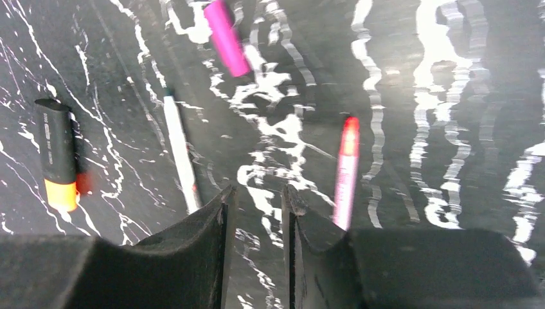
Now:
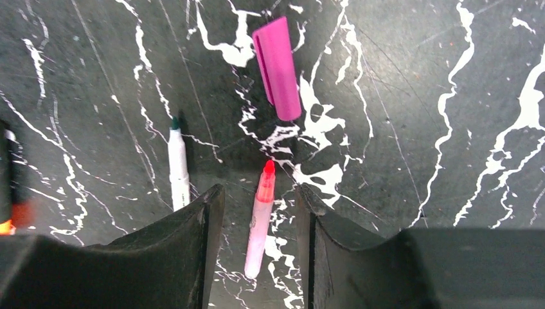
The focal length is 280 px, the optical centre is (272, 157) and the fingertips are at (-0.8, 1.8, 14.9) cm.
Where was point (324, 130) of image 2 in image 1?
[276, 84]
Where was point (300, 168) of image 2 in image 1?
[266, 120]
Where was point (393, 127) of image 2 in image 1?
[329, 75]
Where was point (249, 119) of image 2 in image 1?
[219, 82]
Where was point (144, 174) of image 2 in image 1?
[155, 138]
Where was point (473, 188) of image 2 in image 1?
[414, 126]
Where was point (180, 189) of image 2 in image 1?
[181, 149]
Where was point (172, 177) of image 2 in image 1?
[171, 137]
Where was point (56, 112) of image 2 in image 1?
[96, 95]
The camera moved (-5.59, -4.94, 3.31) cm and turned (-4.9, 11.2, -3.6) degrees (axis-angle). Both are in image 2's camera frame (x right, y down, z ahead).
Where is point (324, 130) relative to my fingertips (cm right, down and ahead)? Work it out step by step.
In image 1: (276, 84)
Lens distortion: small
With the camera's turn undone = (276, 84) rotated by (4.9, -11.2, 3.6) degrees = (226, 55)
Disparity in x = 226 − 324 = -98 px
Pixels from centre = 226 − 272 = -46 px
Depth = (focal length × move right − pixels from centre × move ahead) ÷ disparity = (280 × (-5.59) − (-46) × 3.31) ÷ (-98) = (-1565.2 − (-152.26)) ÷ (-98) = -1412.94 ÷ (-98) = 14.4 cm
Right of the camera = (x − centre x) × depth ÷ focal length = (324 − 272) × 14.4 ÷ 280 = 2.7 cm
Down from the camera = (y − centre y) × depth ÷ focal length = (130 − 157) × 14.4 ÷ 280 = -1.4 cm
From the fingertips = (right, down, depth) − fingertips = (2.7, -1.4, 14.4) − (-0.8, 1.8, 14.9) = (3.5, -3.2, -0.5) cm
Would the fingertips close on that exact spot? no
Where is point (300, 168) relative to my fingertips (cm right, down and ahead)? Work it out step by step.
In image 1: (266, 120)
Lens distortion: small
With the camera's turn undone = (266, 120) rotated by (4.9, -11.2, 3.6) degrees = (213, 92)
Disparity in x = 213 − 300 = -87 px
Pixels from centre = 213 − 272 = -59 px
Depth = (focal length × move right − pixels from centre × move ahead) ÷ disparity = (280 × (-5.59) − (-59) × 3.31) ÷ (-87) = (-1565.2 − (-195.29)) ÷ (-87) = -1369.91 ÷ (-87) = 15.7 cm
Right of the camera = (x − centre x) × depth ÷ focal length = (300 − 272) × 15.7 ÷ 280 = 1.6 cm
Down from the camera = (y − centre y) × depth ÷ focal length = (168 − 157) × 15.7 ÷ 280 = 0.6 cm
From the fingertips = (right, down, depth) − fingertips = (1.6, 0.6, 15.7) − (-0.8, 1.8, 14.9) = (2.4, -1.2, 0.8) cm
Would the fingertips close on that exact spot? maybe
